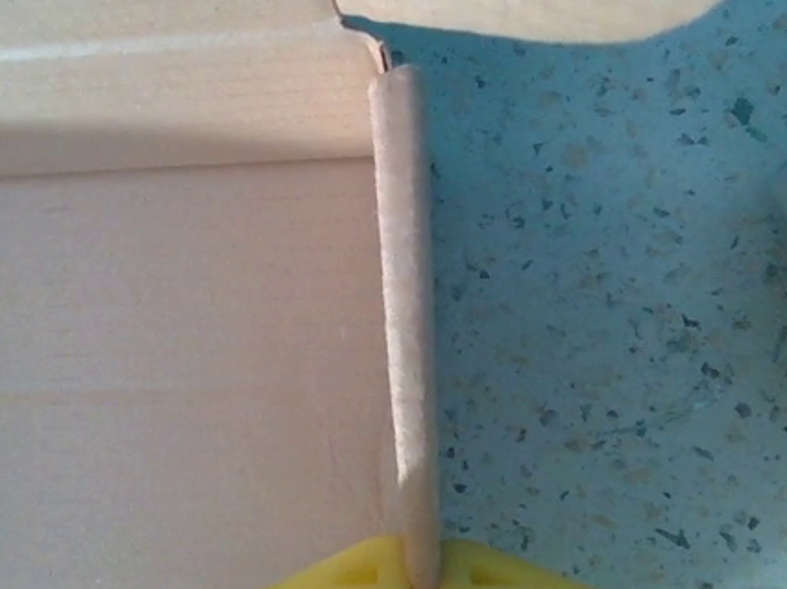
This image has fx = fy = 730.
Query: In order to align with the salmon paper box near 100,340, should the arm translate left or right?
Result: Left, no doubt.
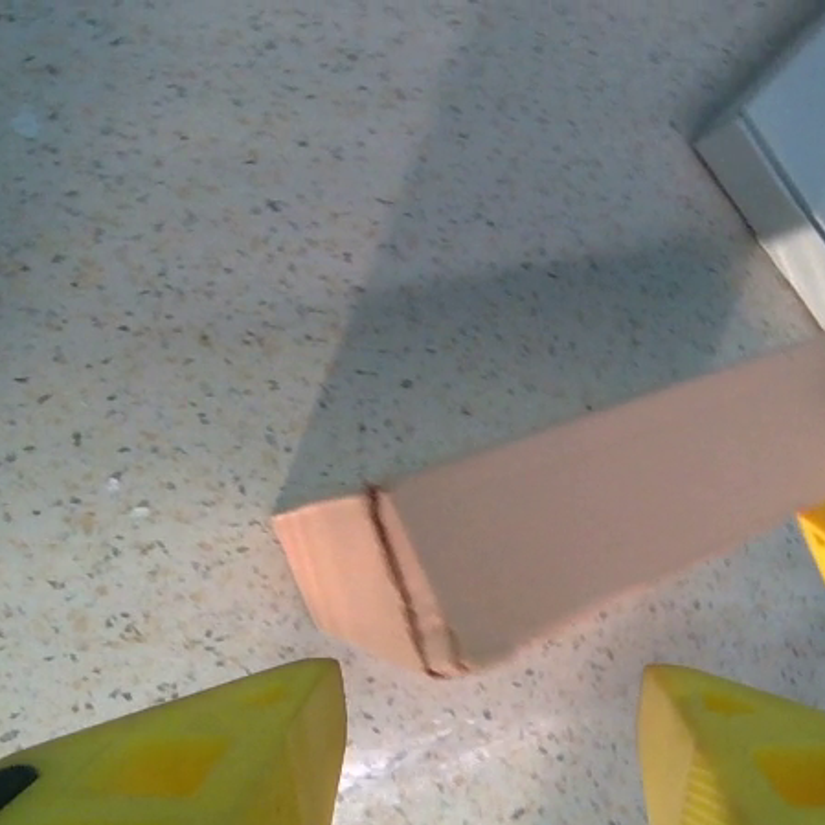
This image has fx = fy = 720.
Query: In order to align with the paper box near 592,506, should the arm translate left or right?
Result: Right, no doubt.
